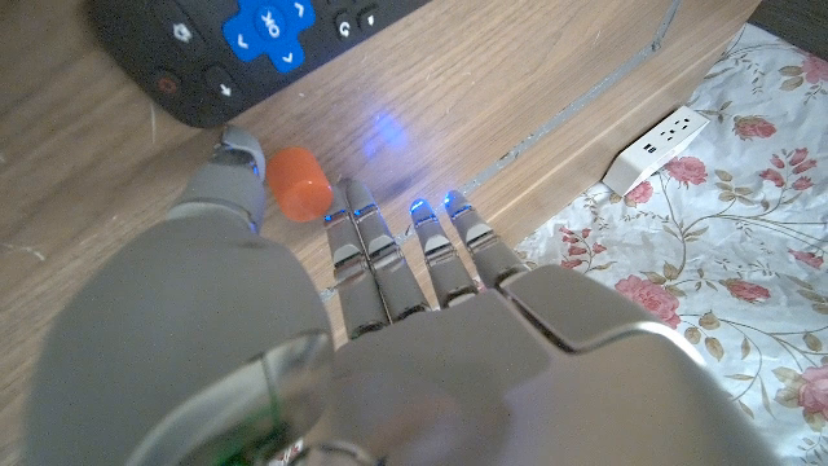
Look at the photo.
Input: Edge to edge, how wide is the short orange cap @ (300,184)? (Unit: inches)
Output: 1.0 in or so.
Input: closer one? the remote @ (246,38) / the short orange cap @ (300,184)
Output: That would be the remote.
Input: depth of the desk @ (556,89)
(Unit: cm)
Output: It's roughly 23.9 cm from the lens.
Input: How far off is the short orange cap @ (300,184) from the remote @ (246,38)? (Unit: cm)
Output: Approximately 5.6 cm.
